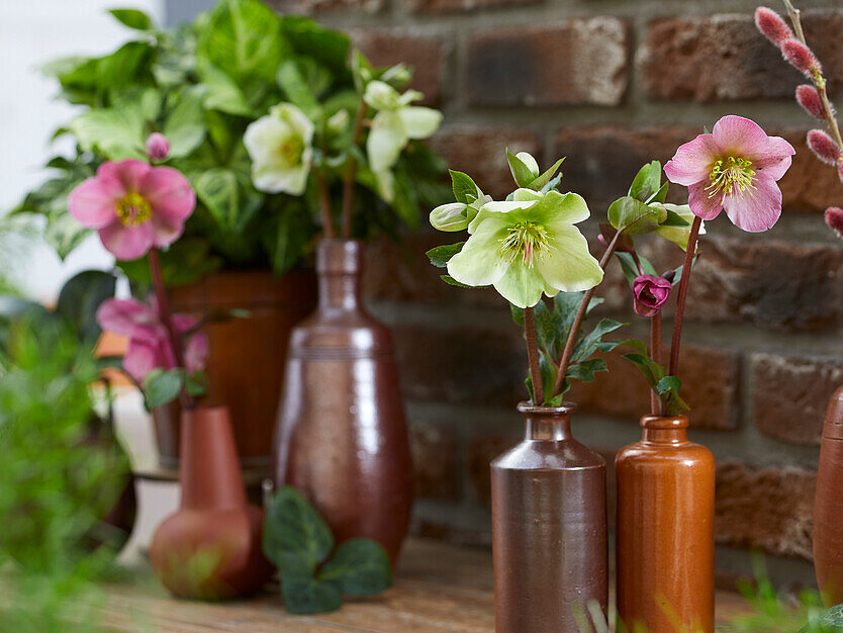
the flower stem at pixel (682, 297) grasp width	0.5 cm
the large brown ceramic jug at pixel (345, 411) long side	19.9 cm
the white-green hellebore flower at pixel (529, 247)_width	7.0 cm
the large brown ceramic jug at pixel (345, 411) physical width	7.6 cm
grip width for the pink hellebore flower at pixel (733, 173)	5.4 cm
